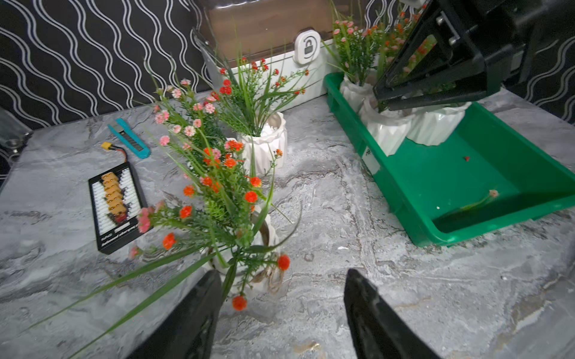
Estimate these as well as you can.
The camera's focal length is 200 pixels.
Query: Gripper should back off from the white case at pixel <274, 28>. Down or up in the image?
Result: down
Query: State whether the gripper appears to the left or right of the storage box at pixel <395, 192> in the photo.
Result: left
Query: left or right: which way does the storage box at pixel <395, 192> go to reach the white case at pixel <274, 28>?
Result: left
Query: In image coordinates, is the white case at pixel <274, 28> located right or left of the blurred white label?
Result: left
